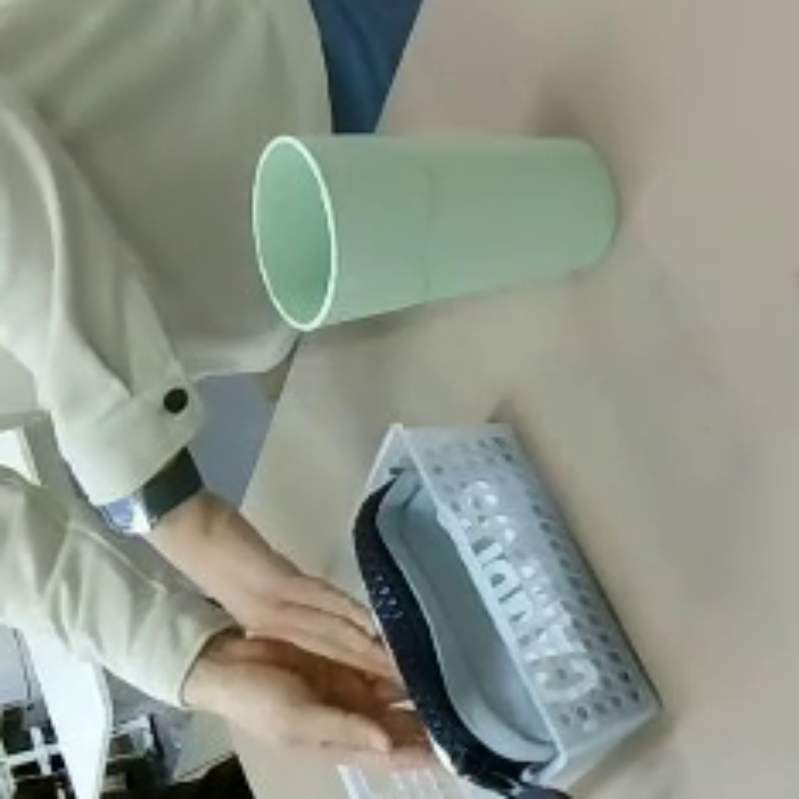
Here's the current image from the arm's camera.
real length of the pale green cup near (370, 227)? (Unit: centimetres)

My estimate is 15.9 centimetres.

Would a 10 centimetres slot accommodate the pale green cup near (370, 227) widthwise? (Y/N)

Y

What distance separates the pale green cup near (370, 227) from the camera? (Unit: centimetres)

The camera is 47.0 centimetres from the pale green cup near (370, 227).

